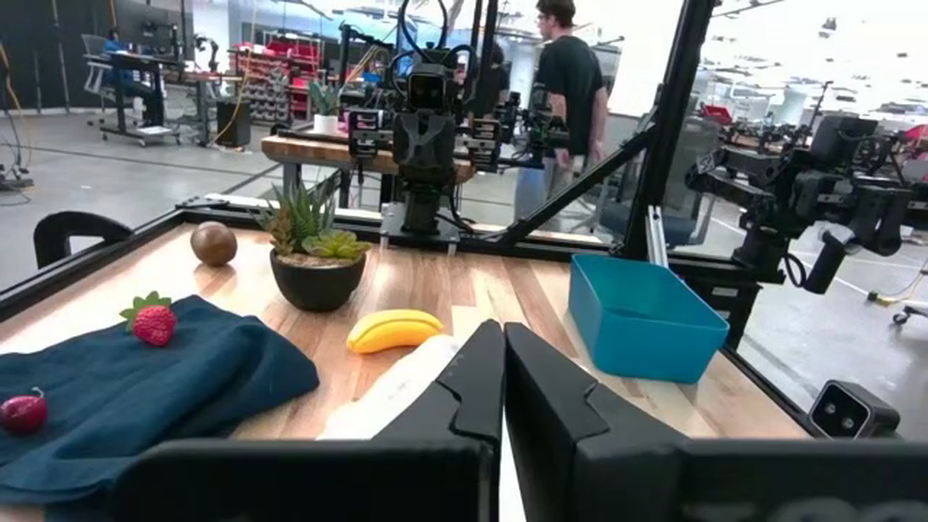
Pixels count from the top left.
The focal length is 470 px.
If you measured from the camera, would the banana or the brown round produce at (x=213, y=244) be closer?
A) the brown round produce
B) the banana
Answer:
B) the banana
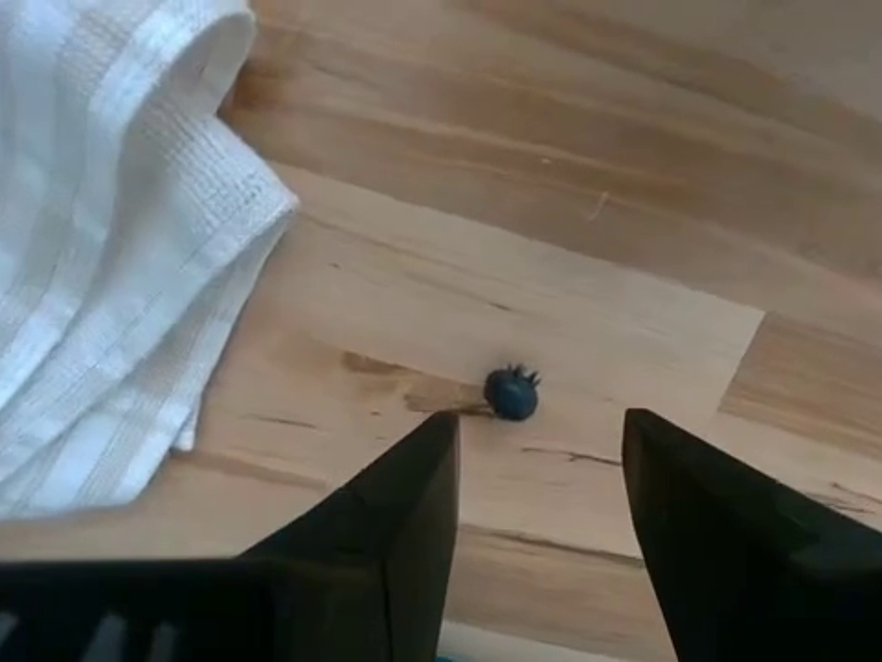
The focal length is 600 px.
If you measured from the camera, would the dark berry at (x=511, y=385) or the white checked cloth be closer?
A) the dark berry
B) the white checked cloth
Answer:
B) the white checked cloth
